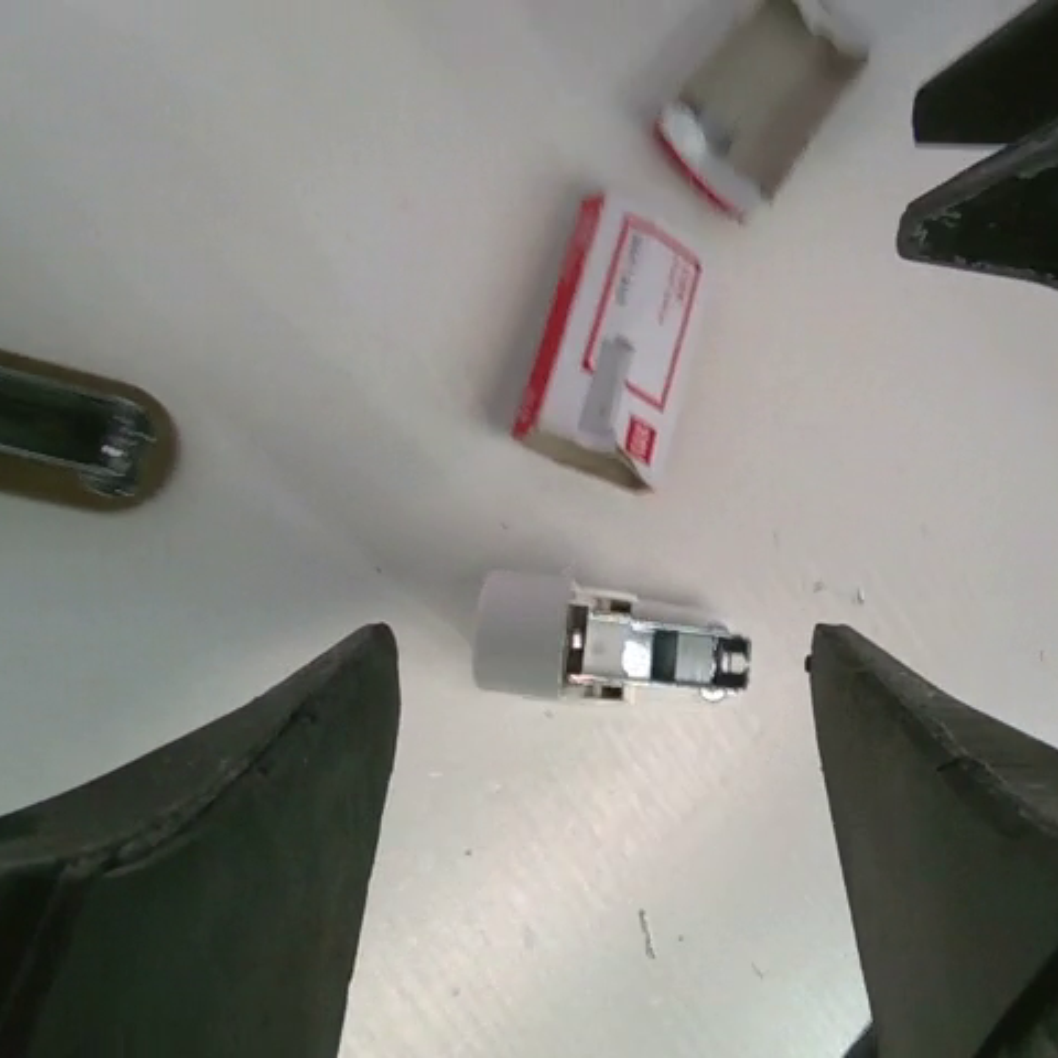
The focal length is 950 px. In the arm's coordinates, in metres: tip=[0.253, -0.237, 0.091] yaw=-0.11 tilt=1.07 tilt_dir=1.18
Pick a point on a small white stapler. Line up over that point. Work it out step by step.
Small white stapler: pixel (602, 642)
Going straight down, the gripper lands at: (467, 648)
Error right in the picture ~ 0.032 m
Error up in the picture ~ 0.002 m
Picture right, in the arm's axes = (cos(yaw), sin(yaw)) = (cos(-0.11), sin(-0.11)) = (0.994, -0.110)
Picture up, in the arm's axes = (-sin(yaw), cos(yaw)) = (0.110, 0.994)
Move = error right * picture right + error up * picture up = 0.032 * (0.994, -0.110) + 0.002 * (0.110, 0.994) = (0.032, -0.002) m
New position = tip + move = (0.253, -0.237) + (0.032, -0.002) = (0.285, -0.239) m
Distance to move = sqrt(0.032**2 + (-0.002)**2) = 0.032 m
Lined up to begin with (within 0.02 m)? 0.032 >= 0.02, so no
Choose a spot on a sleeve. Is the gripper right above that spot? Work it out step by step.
Sleeve: pixel (613, 340)
Going straight down, the gripper lands at: (467, 648)
Error right in the picture ~ 0.036 m
Error up in the picture ~ 0.075 m
Picture right, in the arm's axes = (cos(yaw), sin(yaw)) = (cos(-0.11), sin(-0.11)) = (0.994, -0.110)
Picture up, in the arm's axes = (-sin(yaw), cos(yaw)) = (0.110, 0.994)
Move = error right * picture right + error up * picture up = 0.036 * (0.994, -0.110) + 0.075 * (0.110, 0.994) = (0.044, 0.071) m
New position = tip + move = (0.253, -0.237) + (0.044, 0.071) = (0.297, -0.166) m
Distance to move = sqrt(0.044**2 + 0.071**2) = 0.084 m
Lined up (within 0.02 m)? 0.084 >= 0.02, so no
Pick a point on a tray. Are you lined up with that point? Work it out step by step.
Tray: pixel (757, 100)
Going straight down, the gripper lands at: (467, 648)
Error right in the picture ~ 0.087 m
Error up in the picture ~ 0.158 m
Picture right, in the arm's axes = (cos(yaw), sin(yaw)) = (cos(-0.11), sin(-0.11)) = (0.994, -0.110)
Picture up, in the arm's axes = (-sin(yaw), cos(yaw)) = (0.110, 0.994)
Move = error right * picture right + error up * picture up = 0.087 * (0.994, -0.110) + 0.158 * (0.110, 0.994) = (0.104, 0.147) m
New position = tip + move = (0.253, -0.237) + (0.104, 0.147) = (0.357, -0.090) m
Distance to move = sqrt(0.104**2 + 0.147**2) = 0.180 m
Lined up (within 0.02 m)? 0.180 >= 0.02, so no
